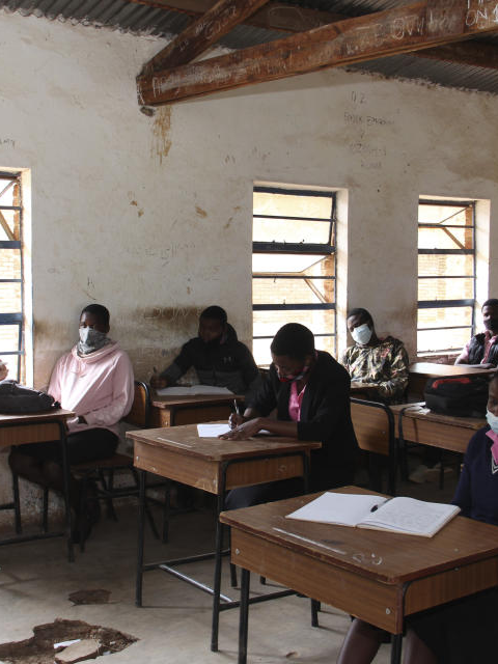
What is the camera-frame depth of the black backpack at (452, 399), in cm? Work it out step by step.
Opposite edges: (424, 394), (487, 397)
True span across the line of sight ~ 31.6 cm
Span in pixels = sqrt((487 - 424)**2 + (397 - 394)**2) = 63 px
Focal length ~ 860 px
Depth = focal length * true span / span in pixels = 860 * 31.6 / 63 = 431.4 cm
